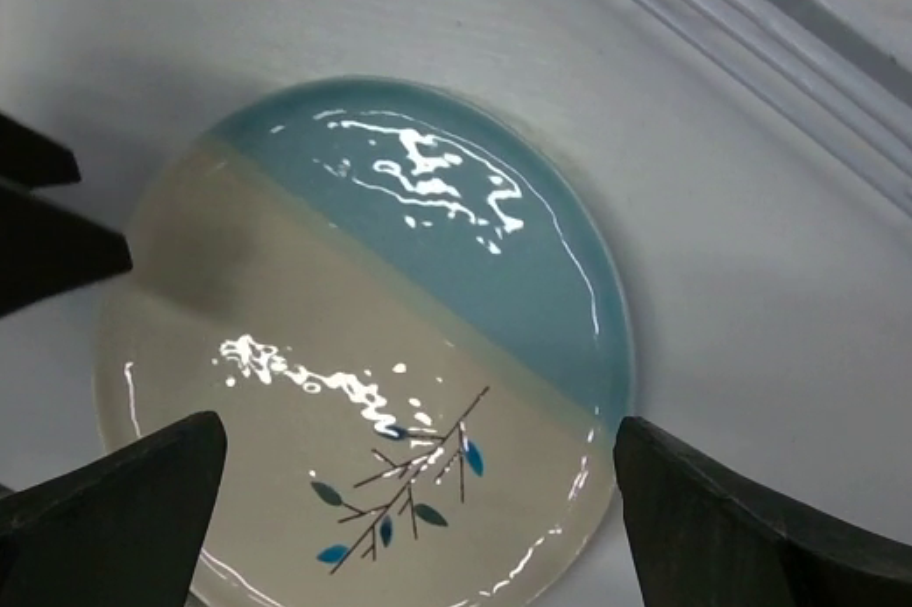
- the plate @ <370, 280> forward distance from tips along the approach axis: 10 cm
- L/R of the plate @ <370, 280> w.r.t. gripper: left
